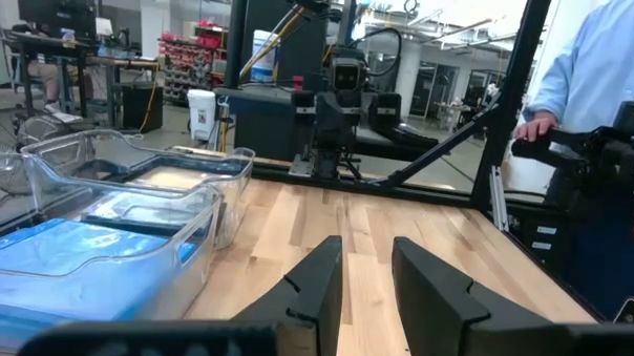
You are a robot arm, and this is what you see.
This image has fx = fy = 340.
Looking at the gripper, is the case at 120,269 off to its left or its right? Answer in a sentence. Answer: Horizontally, the case at 120,269 is offset from the gripper to the left.
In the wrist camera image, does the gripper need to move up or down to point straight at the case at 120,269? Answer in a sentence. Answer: In image space, the end effector points at the case at 120,269 after moving down.
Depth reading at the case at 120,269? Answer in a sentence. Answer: From the lens, the case at 120,269 is about 264 millimetres away.
